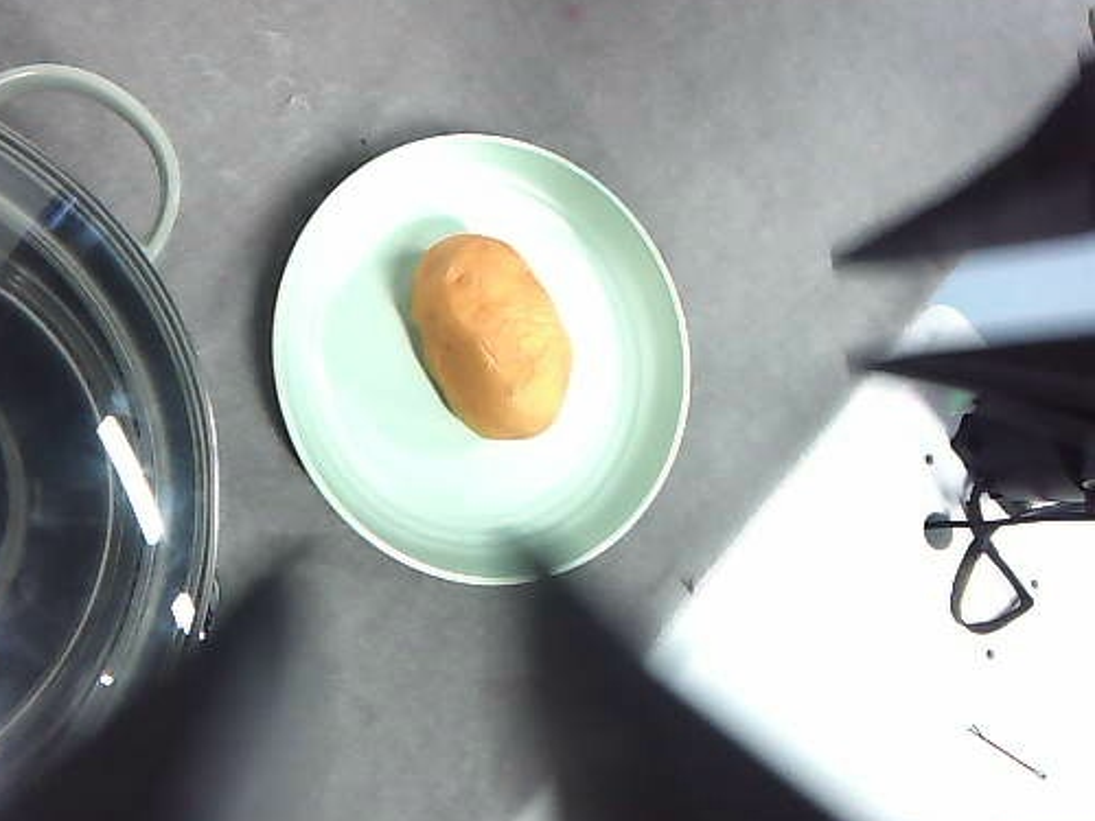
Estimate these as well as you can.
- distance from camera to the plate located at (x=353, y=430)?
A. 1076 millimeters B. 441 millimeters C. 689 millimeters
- B.
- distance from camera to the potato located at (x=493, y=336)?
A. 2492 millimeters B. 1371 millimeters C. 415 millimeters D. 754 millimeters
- C.
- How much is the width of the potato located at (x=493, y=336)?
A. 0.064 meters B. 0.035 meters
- A.
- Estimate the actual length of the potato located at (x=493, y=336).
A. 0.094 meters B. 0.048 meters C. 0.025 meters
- A.
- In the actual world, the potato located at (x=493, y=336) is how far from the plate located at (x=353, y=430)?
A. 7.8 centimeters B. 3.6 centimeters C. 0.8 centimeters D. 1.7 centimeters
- A.
